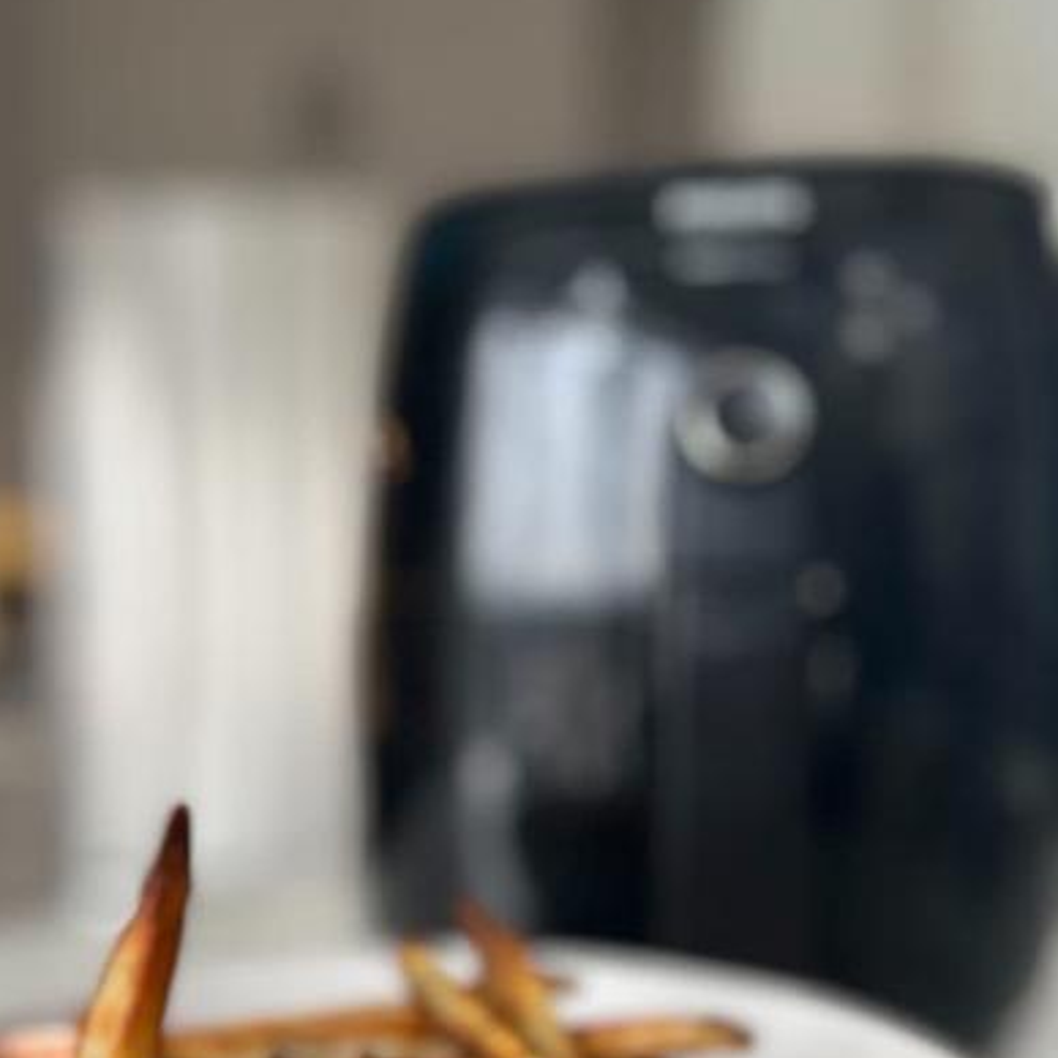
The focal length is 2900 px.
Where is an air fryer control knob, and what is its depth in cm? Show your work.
Pixel: (745, 418)
Edge pixels: (688, 462), (800, 372)
Size in the image = sqrt((800 - 688)^2 + (462 - 372)^2) = 144 px
Real size: about 4.5 cm
Depth = focal length * real size / size in the image = 2900 * 4.5 / 144 = 90.6 cm
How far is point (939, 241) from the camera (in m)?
0.889
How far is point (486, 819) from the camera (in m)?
0.959
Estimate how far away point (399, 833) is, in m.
0.986
